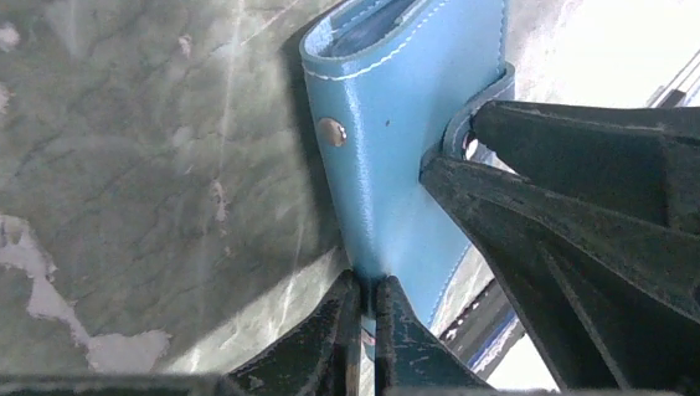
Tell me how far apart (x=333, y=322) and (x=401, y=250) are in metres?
0.043

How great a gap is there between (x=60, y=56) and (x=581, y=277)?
10.8cm

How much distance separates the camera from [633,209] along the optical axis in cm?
13.2

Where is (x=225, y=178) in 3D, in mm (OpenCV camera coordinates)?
(-26, -4, 118)

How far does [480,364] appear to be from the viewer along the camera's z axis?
338 millimetres

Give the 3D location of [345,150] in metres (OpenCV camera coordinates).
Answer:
(-0.001, -0.010, 0.112)

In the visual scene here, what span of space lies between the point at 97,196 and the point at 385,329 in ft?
0.186

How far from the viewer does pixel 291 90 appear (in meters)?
0.120

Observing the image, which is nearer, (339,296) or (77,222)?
(77,222)

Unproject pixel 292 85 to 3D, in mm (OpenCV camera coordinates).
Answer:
(-12, -25, 120)

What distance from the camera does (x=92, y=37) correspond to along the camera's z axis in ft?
0.280

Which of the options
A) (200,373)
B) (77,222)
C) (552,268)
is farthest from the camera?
(200,373)

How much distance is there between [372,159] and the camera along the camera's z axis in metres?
0.116

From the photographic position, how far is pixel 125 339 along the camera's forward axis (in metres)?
0.117

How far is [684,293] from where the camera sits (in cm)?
8.7

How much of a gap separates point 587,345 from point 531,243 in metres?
0.031

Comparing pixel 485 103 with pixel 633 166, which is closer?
pixel 633 166

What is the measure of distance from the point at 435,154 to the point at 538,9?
86 millimetres

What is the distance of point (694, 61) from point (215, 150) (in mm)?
499

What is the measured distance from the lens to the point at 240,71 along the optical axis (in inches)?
4.26

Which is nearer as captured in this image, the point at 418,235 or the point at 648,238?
the point at 648,238

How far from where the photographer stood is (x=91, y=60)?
0.087 m

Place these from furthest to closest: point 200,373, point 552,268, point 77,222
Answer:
point 200,373 > point 552,268 > point 77,222
